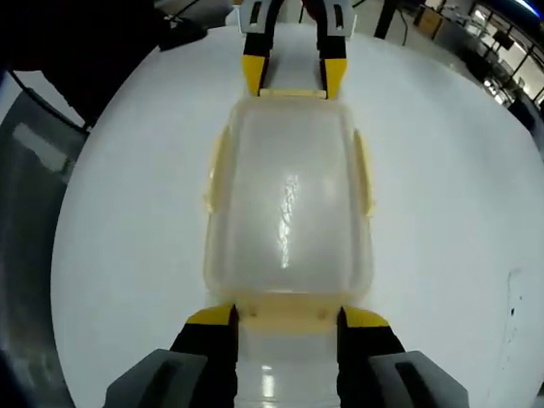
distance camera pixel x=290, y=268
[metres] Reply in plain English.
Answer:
The range from the camera to pixel x=290, y=268 is 0.129 metres.
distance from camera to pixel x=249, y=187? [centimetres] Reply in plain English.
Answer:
The camera sees pixel x=249, y=187 at a depth of 15.0 centimetres.
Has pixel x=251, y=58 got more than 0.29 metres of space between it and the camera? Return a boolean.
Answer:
false
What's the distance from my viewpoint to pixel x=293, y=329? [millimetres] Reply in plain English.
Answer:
The depth of pixel x=293, y=329 is 113 millimetres.
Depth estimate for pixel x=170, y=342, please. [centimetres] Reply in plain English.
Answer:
From the lens, pixel x=170, y=342 is about 11.1 centimetres away.
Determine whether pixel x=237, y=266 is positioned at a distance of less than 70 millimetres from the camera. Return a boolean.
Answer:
false
